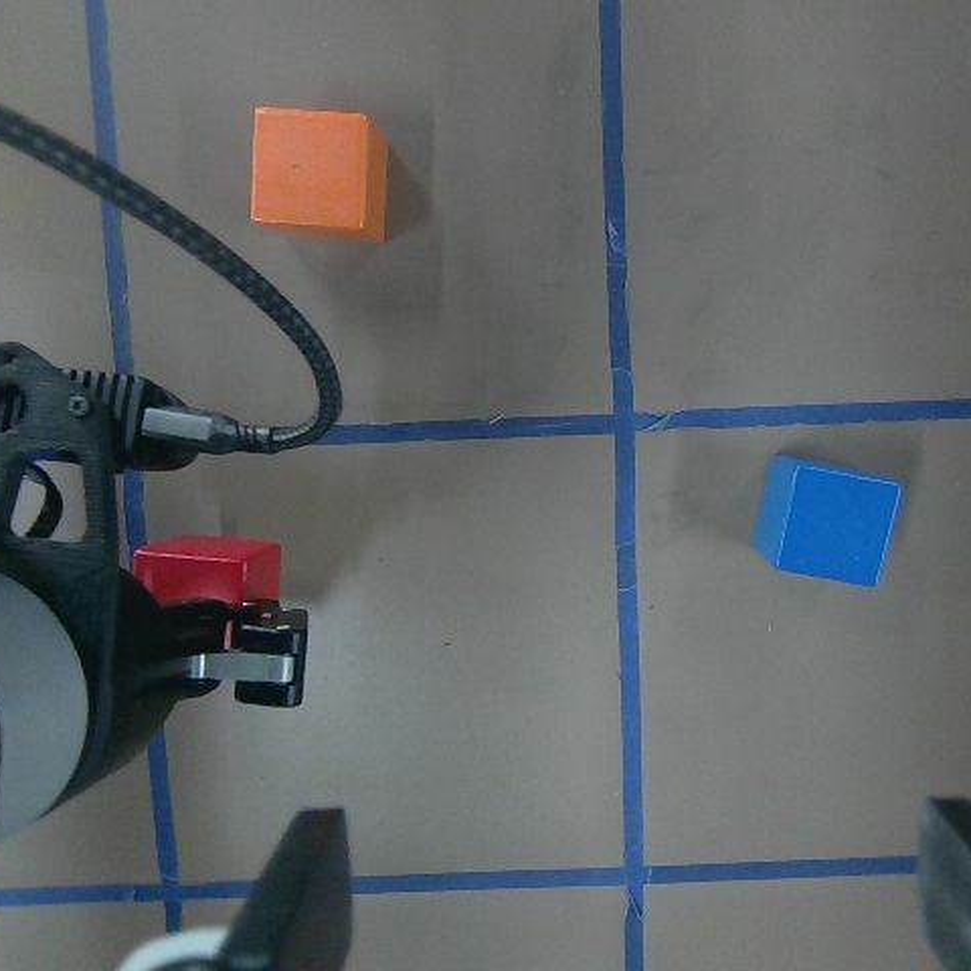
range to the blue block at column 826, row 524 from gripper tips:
28.6 cm
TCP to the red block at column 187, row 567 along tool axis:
23.1 cm
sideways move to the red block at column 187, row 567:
16.7 cm left
